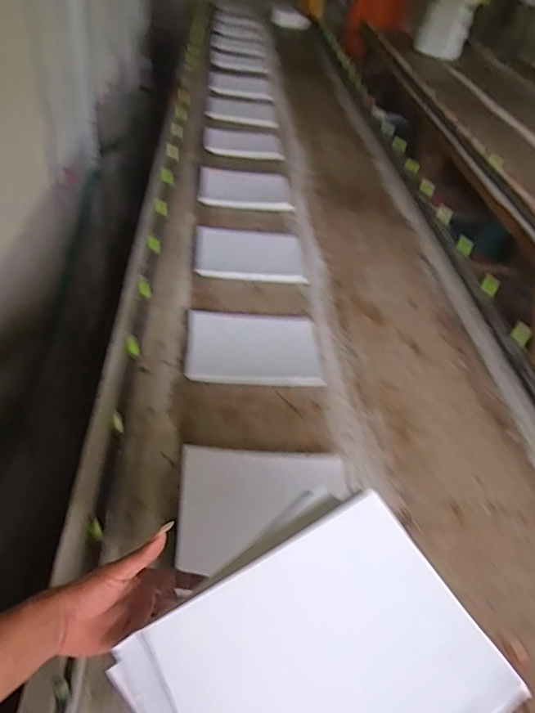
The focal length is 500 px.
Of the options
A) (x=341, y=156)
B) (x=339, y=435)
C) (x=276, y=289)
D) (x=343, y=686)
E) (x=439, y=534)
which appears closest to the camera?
(x=343, y=686)

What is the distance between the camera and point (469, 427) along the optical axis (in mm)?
966

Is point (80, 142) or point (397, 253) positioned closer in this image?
point (397, 253)

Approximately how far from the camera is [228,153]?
1589 mm

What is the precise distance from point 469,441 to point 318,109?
1.675m

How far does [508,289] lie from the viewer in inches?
88.96

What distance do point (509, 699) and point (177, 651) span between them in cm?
29.7

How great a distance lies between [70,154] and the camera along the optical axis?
1.465 meters

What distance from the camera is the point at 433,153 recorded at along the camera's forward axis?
7.332 ft

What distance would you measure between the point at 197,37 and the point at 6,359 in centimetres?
180.7

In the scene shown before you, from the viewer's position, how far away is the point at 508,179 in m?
1.719

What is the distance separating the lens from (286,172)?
1553mm

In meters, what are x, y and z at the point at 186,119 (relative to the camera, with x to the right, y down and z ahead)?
(-0.271, -0.788, 1.649)

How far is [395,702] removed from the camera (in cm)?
43.7

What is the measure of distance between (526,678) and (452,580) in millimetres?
141

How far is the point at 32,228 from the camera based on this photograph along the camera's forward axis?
127.1 cm

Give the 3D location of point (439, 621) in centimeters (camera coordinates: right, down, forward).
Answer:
(16.5, 25.3, 47.4)

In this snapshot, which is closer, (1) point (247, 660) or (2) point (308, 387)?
(1) point (247, 660)

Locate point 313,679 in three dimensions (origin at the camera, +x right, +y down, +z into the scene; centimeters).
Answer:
(4.2, 29.5, 45.3)

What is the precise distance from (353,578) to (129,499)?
16.46 inches

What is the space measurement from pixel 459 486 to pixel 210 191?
102.7cm

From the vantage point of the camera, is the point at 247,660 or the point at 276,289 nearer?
the point at 247,660

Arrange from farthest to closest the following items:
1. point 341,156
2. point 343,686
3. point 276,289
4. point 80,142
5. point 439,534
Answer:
point 341,156 > point 80,142 > point 276,289 > point 439,534 > point 343,686
